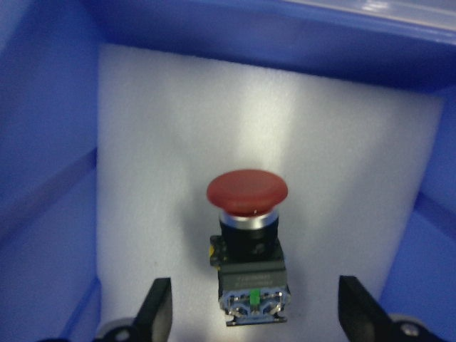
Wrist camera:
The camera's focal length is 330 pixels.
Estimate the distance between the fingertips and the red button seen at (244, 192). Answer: 0.048 meters, roughly.
